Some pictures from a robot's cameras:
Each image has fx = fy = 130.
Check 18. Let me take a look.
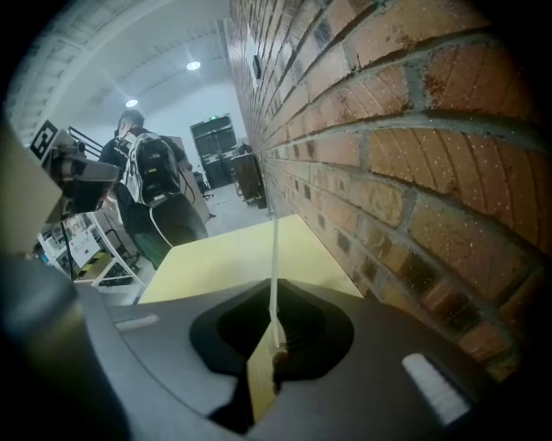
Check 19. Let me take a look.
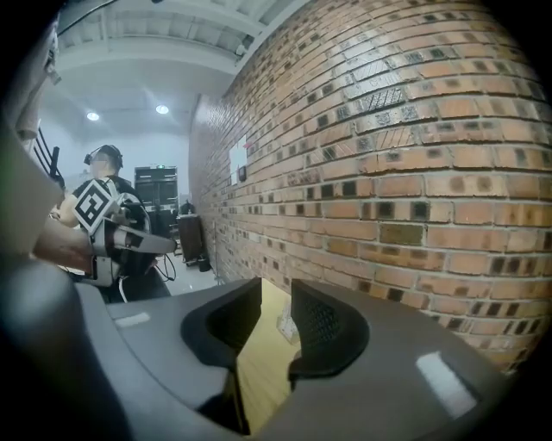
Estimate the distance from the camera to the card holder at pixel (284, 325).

38.9 cm

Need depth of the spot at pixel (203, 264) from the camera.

230.7 cm

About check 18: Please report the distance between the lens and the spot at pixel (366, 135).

12.2 cm

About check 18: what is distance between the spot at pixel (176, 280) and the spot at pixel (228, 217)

248.5 cm

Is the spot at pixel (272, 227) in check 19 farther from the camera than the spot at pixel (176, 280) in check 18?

yes

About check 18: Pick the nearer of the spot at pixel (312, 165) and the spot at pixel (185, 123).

the spot at pixel (312, 165)

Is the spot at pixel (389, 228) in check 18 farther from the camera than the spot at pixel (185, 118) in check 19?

no

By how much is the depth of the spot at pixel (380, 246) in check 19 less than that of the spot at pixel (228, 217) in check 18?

241.6 cm

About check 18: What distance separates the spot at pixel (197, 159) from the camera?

479.9 cm

